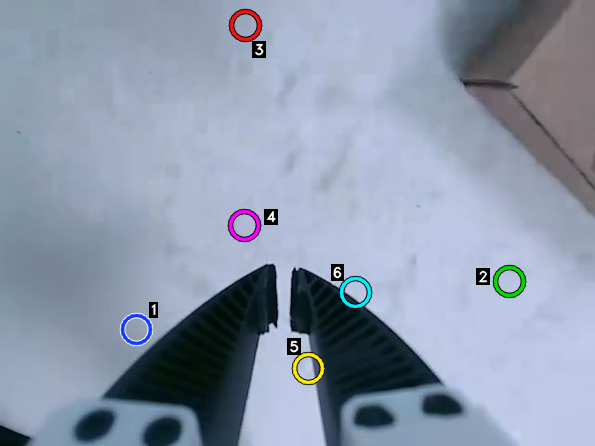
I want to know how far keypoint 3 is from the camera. 18.5cm
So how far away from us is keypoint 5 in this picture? 23.5cm
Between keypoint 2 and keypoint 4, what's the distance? 14.1cm
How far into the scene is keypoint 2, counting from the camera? 22.0cm
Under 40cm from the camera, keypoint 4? Yes
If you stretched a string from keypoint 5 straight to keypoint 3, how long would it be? 17.8cm
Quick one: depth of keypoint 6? 22.1cm
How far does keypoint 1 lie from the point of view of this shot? 22.8cm
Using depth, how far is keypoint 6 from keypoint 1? 12.0cm
